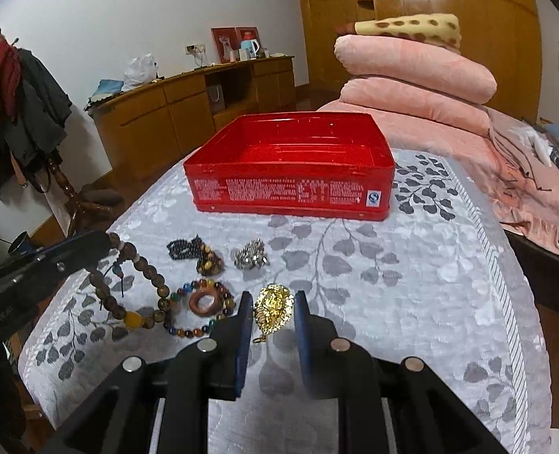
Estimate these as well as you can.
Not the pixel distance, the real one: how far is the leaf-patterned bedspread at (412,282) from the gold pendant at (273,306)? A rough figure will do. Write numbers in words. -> fifteen centimetres
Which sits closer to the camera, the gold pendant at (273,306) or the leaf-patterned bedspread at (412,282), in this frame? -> the gold pendant
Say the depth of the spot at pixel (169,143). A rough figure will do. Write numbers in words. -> one hundred fifty-two centimetres
